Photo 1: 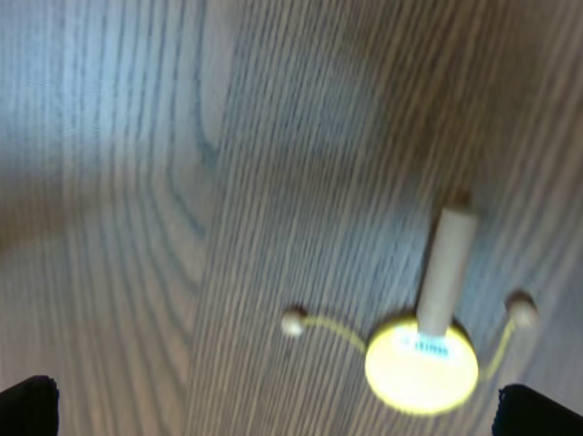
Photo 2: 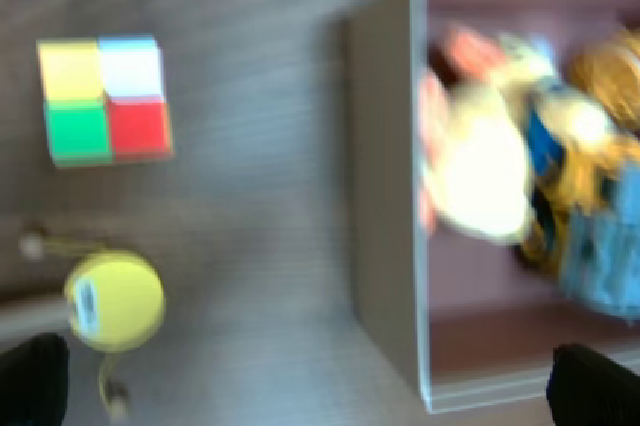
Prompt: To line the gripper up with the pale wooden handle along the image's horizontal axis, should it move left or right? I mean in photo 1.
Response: Right

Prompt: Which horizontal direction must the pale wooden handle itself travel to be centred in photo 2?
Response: Right

